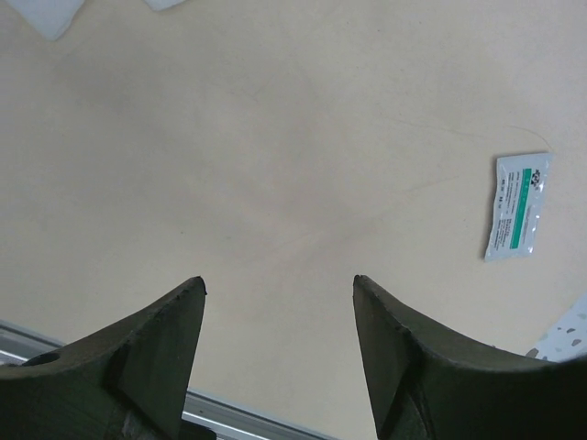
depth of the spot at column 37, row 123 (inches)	8.9
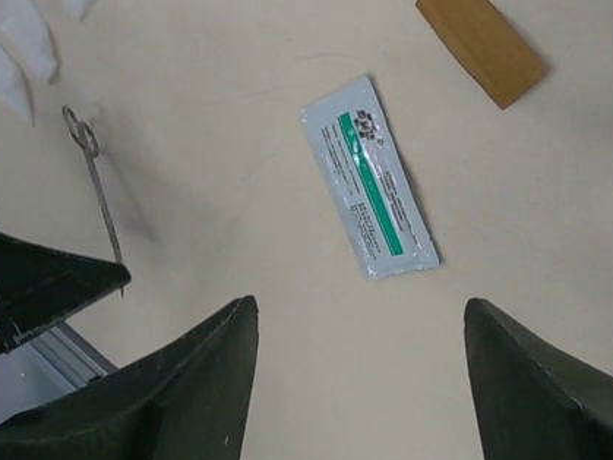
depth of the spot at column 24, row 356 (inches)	28.7
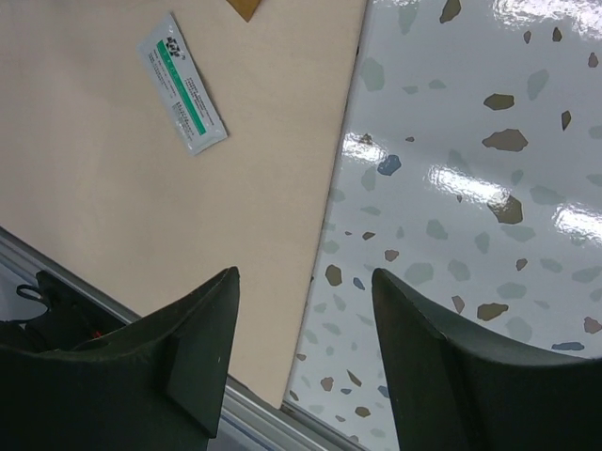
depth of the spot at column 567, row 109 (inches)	6.9
